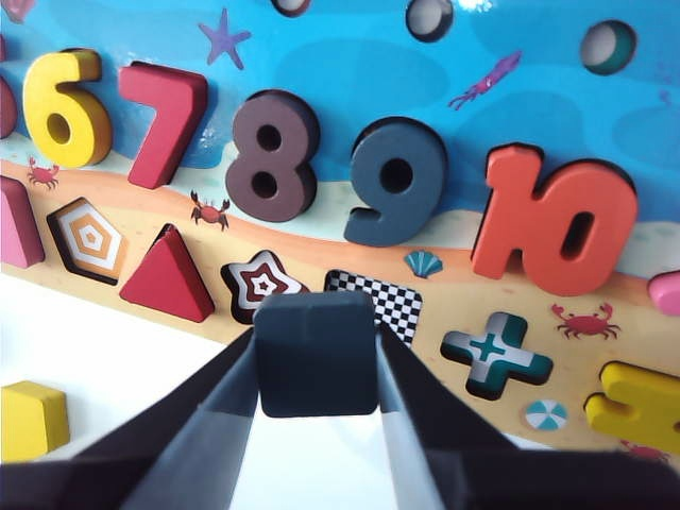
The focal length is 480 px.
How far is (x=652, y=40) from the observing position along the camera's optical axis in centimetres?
11.7

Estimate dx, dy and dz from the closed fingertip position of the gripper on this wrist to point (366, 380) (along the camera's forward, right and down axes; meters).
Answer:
(-0.012, 0.013, 0.008)

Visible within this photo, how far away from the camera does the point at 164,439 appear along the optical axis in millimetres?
86

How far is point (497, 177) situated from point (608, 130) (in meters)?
0.030

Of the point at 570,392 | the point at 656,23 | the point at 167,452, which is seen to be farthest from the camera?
the point at 570,392

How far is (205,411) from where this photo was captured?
0.096m

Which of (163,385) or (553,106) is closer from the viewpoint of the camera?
(553,106)

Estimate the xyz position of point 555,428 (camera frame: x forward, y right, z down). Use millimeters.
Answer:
(169, 72, 61)

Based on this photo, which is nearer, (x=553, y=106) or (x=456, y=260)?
(x=553, y=106)

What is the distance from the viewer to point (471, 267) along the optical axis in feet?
0.502

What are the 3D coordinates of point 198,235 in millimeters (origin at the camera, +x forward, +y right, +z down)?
(176, -54, -7)

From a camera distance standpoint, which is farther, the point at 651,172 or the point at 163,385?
the point at 163,385

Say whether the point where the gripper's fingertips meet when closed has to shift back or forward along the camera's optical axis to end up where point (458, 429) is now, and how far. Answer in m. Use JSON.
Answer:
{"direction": "back", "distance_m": 0.051}

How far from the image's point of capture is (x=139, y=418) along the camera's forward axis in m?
0.094

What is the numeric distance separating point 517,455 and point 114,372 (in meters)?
0.191

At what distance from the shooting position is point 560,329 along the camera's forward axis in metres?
0.154

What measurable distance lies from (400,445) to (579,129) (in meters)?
0.093

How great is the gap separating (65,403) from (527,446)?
0.638 feet

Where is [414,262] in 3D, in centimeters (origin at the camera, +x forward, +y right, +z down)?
(15.8, 2.2, 0.3)

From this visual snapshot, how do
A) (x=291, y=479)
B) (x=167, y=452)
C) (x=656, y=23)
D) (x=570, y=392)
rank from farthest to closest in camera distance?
(x=291, y=479) > (x=570, y=392) > (x=656, y=23) > (x=167, y=452)

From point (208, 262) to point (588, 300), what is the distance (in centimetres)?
12.9

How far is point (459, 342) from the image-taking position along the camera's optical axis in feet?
0.557

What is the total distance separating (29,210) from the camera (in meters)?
0.191

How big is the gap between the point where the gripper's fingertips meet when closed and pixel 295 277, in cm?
4.0

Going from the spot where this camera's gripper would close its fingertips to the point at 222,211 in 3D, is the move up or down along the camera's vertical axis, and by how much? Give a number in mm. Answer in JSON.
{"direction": "up", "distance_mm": 39}

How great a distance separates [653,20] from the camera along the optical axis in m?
0.116

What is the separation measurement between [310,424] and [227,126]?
114mm
